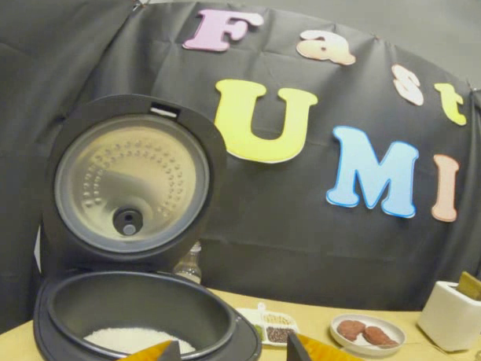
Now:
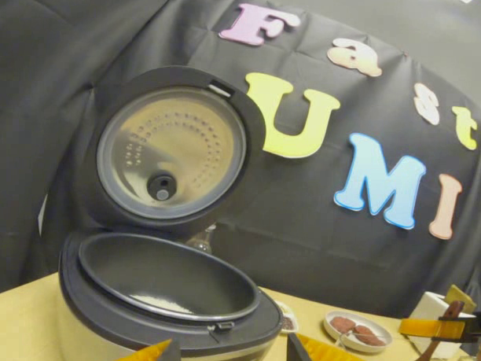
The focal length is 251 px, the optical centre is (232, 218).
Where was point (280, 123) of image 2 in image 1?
[258, 128]
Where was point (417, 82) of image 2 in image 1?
[394, 64]
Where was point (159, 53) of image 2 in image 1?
[125, 73]
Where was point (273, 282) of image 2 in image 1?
[274, 292]
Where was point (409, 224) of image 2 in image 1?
[409, 212]
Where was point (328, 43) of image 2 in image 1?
[296, 38]
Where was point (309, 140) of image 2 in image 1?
[290, 141]
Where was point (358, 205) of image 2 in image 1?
[353, 201]
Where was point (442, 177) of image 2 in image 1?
[436, 158]
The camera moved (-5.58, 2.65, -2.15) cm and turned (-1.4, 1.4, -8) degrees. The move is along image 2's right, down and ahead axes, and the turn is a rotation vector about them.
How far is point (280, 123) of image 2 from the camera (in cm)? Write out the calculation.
In image 1: (258, 128)
Lens distortion: too large to triangulate
Depth by eye ≈ 86.9 cm
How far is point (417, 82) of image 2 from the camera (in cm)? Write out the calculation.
In image 1: (394, 64)
Lens distortion: too large to triangulate
Depth by eye ≈ 84.9 cm
